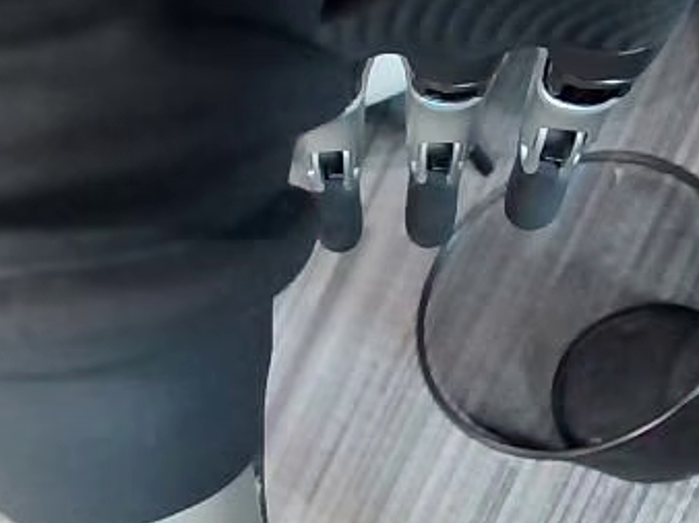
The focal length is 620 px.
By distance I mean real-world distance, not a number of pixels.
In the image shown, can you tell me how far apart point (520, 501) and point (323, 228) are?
522 millimetres

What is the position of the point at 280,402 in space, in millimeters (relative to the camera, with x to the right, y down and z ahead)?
(-96, 194, 838)

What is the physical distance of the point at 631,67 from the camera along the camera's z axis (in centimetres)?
10.2

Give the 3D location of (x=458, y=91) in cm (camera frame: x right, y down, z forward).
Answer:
(2.5, -3.9, 15.4)

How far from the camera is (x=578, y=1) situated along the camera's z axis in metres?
0.07

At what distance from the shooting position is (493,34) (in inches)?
2.90

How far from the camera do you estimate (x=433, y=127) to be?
18.7cm

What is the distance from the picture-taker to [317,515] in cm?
72.8

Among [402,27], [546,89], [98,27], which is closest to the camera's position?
[98,27]

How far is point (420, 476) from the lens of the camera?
67.7cm

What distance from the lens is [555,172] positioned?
157 millimetres

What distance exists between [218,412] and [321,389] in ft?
2.49

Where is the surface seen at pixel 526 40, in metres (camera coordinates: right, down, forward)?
(0.020, -0.025, 0.077)

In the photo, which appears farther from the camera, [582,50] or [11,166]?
[582,50]

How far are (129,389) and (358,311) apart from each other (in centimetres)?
76.7

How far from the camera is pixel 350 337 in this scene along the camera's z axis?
80.9 cm

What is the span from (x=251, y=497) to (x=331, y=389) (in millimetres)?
736

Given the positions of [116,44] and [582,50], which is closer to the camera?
[116,44]

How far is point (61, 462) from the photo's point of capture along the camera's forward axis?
0.188ft

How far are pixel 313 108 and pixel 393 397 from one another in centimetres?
70.7

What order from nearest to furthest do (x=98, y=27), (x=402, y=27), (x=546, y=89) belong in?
(x=98, y=27) < (x=402, y=27) < (x=546, y=89)

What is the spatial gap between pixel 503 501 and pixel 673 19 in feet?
2.01
